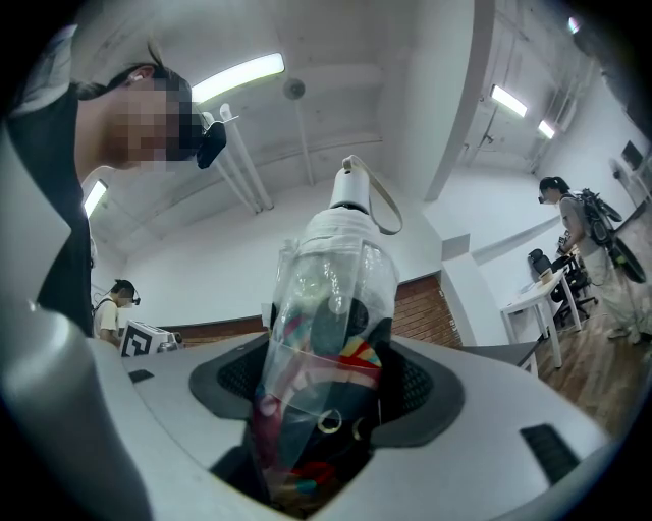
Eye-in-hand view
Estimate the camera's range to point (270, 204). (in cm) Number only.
194
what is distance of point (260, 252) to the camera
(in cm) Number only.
165
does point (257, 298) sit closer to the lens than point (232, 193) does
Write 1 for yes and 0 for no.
1
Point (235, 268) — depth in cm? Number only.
159
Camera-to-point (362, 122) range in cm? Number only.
166
